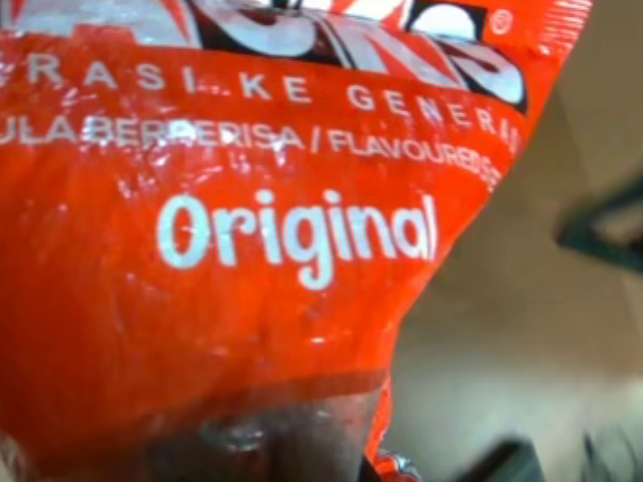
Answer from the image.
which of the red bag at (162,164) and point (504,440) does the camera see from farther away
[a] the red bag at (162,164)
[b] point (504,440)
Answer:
[b]
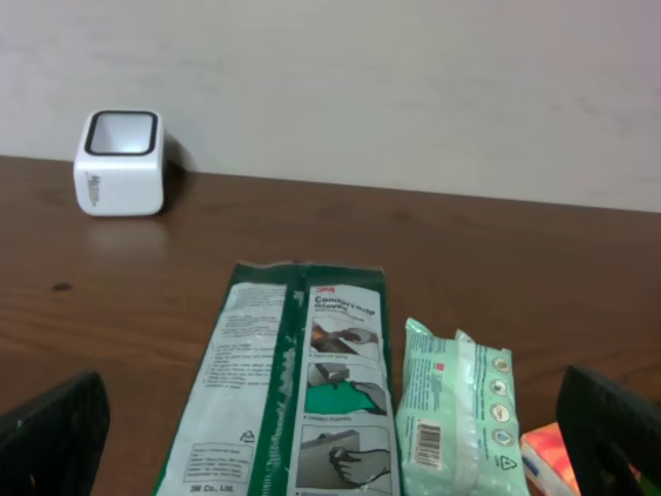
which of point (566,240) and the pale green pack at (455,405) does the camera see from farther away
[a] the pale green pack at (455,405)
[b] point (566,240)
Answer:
[b]
